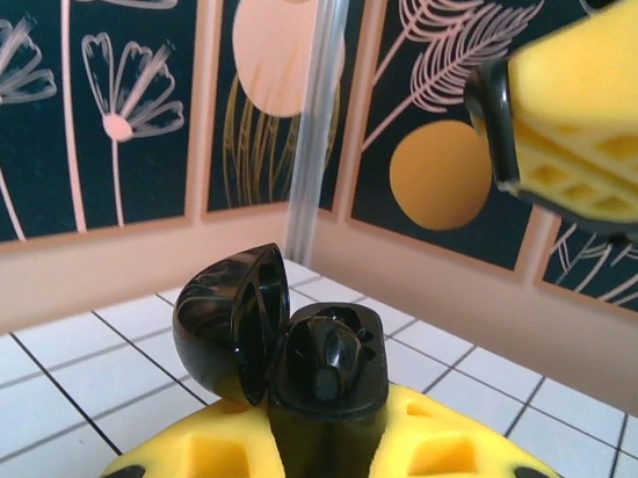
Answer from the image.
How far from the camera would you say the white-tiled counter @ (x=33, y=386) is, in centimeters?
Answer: 45.9 centimeters.
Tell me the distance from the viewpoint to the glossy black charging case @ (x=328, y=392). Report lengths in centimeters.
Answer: The camera is 7.1 centimeters from the glossy black charging case @ (x=328, y=392).
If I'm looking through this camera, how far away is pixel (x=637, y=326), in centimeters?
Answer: I'd say 62.3 centimeters.
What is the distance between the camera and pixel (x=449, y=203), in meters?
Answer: The depth is 0.760 meters.
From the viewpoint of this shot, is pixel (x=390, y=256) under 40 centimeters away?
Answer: no
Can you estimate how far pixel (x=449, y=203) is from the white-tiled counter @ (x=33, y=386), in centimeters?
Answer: They're about 62.8 centimeters apart.
